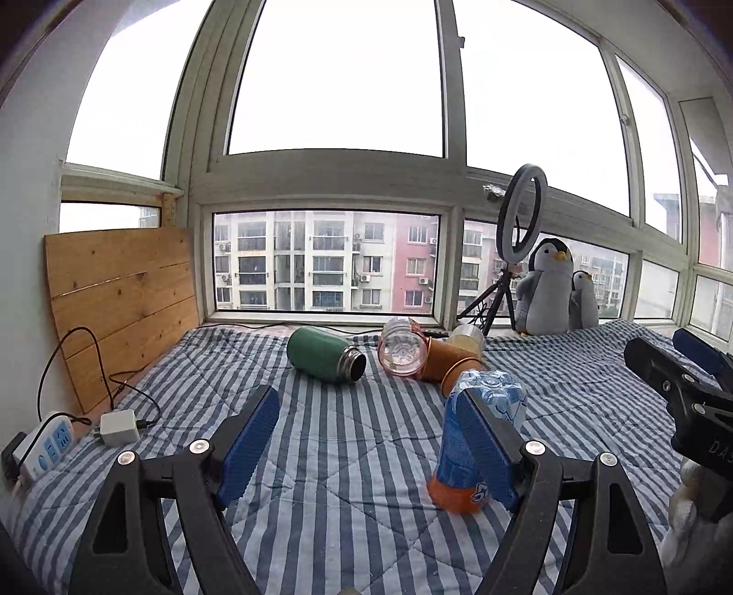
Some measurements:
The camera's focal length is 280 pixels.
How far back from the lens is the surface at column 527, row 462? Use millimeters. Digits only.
66

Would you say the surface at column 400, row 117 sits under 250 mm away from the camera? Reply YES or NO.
NO

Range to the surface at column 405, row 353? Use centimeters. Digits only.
46.8

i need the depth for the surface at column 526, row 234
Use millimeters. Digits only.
664

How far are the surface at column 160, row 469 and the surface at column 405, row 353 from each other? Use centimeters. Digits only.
42.9

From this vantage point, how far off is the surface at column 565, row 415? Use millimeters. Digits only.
332

